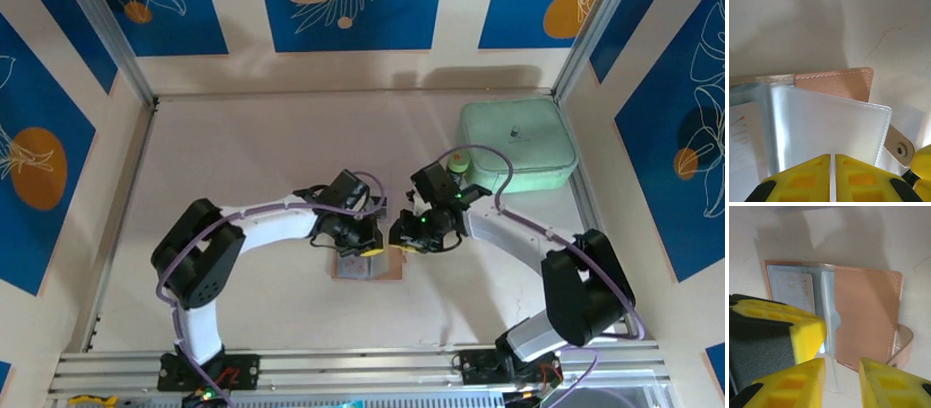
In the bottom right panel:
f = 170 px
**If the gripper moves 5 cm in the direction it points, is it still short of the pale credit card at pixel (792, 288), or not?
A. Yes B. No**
A

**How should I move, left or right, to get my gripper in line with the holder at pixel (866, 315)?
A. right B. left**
A

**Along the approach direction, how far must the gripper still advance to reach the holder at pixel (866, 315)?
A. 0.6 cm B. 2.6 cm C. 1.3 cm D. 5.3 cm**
D

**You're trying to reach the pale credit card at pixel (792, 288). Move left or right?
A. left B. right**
A

